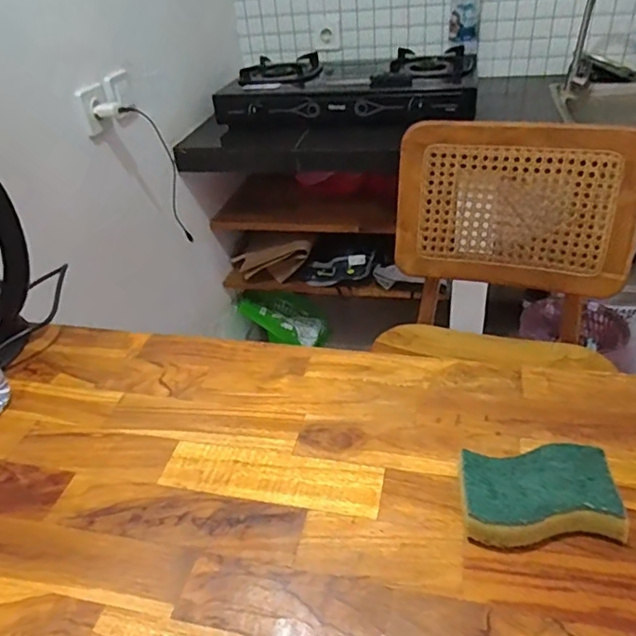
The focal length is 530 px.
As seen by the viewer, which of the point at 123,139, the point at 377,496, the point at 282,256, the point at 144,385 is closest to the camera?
the point at 377,496

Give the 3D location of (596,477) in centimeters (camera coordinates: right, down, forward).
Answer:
(20.6, 11.8, 39.6)

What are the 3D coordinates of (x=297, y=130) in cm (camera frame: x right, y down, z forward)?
(-5.7, -51.3, 146.3)

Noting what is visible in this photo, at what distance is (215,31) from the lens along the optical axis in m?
1.66

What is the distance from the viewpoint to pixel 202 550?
404mm

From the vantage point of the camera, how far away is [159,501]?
0.44 meters

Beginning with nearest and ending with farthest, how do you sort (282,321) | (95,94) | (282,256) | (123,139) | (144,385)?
(144,385) → (95,94) → (123,139) → (282,256) → (282,321)

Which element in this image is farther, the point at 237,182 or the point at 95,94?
the point at 237,182

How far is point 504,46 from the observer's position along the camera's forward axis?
1604 millimetres

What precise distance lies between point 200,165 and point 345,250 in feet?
1.56

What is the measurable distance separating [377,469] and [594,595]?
175mm

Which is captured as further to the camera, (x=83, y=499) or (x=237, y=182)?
(x=237, y=182)

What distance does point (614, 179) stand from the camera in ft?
2.67

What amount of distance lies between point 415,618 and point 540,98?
169.7 cm

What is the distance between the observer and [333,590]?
371 millimetres

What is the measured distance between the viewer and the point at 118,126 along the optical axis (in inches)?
45.08

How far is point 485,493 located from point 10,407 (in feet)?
1.53

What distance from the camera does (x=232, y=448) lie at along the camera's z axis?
0.48m

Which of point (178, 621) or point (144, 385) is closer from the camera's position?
point (178, 621)

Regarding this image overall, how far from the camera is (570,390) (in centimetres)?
50.8

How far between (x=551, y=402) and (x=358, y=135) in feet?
3.73

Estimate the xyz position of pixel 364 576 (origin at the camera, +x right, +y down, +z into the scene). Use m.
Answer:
(0.033, 0.184, 0.379)

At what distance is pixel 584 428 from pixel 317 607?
277mm
